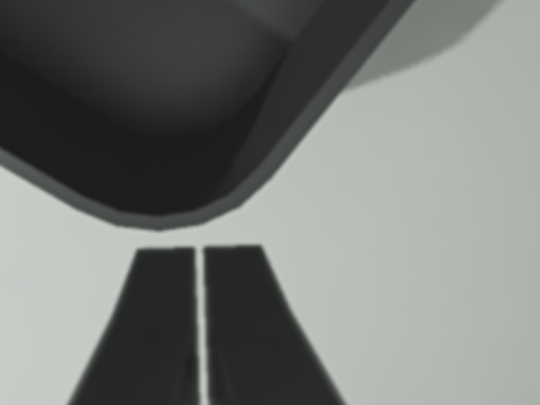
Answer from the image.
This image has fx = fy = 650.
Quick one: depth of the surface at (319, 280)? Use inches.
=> 10.8 in
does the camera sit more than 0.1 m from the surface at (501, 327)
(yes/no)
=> yes
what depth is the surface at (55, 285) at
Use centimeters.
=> 26.8 cm
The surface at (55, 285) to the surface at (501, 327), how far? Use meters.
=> 0.189 m
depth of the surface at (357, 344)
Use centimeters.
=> 29.0 cm
